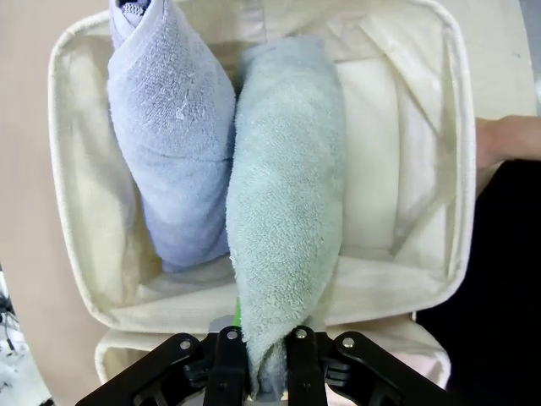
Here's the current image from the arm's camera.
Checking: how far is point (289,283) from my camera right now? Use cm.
11.1 centimetres
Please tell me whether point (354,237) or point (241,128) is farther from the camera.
Point (354,237)
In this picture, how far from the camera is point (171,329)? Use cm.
19.3 centimetres
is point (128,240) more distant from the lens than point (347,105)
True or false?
False
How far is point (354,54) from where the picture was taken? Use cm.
25.2 centimetres
